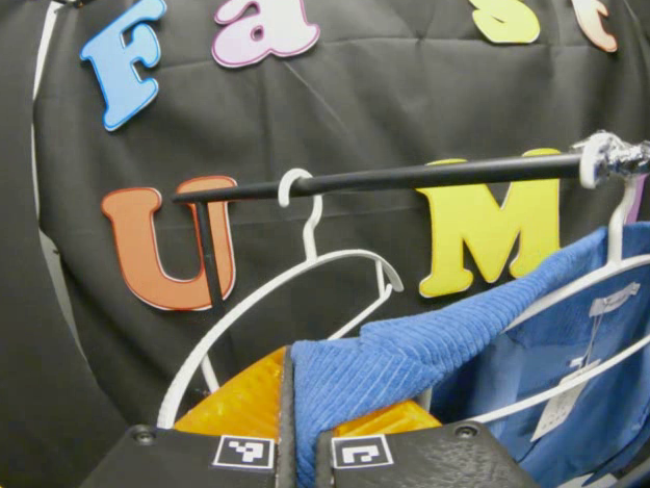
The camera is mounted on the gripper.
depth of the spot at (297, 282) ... 23in
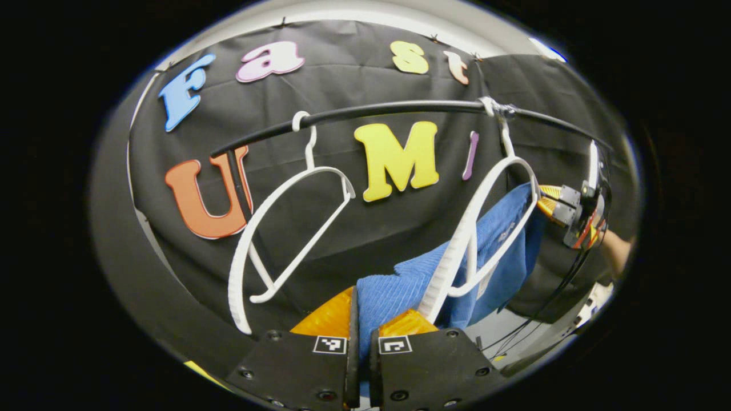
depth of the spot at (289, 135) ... 17in
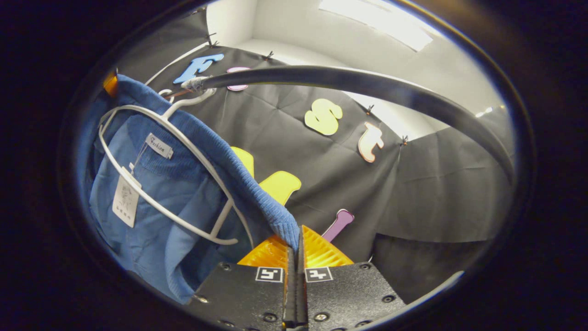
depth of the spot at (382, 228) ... 29in
